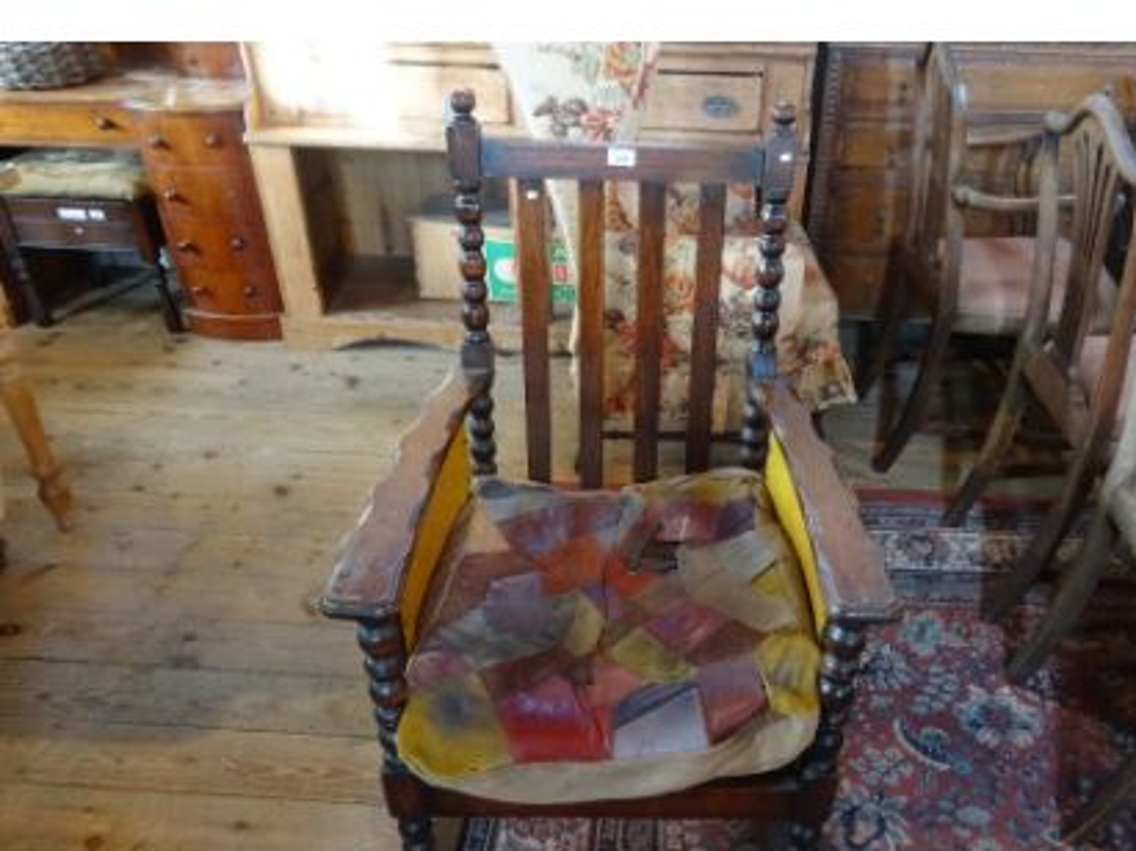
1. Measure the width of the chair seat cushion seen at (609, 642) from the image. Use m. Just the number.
0.51
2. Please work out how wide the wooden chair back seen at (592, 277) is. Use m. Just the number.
0.48
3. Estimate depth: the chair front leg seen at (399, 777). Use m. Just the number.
1.55
